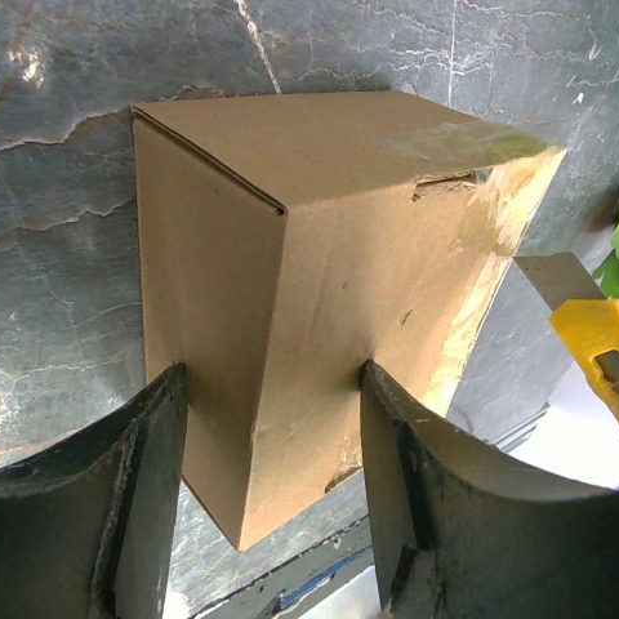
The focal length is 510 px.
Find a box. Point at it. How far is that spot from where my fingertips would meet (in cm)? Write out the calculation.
Where the fingertips would meet: pixel (272, 377), depth ≈ 14.9 cm
Box: pixel (325, 232), depth ≈ 9.4 cm
Ahead = object depth − fingertip depth = 9.4 − 14.9 = -5.5 cm
Right of the fingertips ≈ 1.1 cm
Down from the fingertips ≈ -3.4 cm
Straight-line distance = √(ahead² + right² + down²) = √((-5.5)² + 1.1² + (-3.4)²) = 6.6 cm
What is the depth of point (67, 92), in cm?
10.9
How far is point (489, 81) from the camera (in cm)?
21.1
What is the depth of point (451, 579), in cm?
6.9
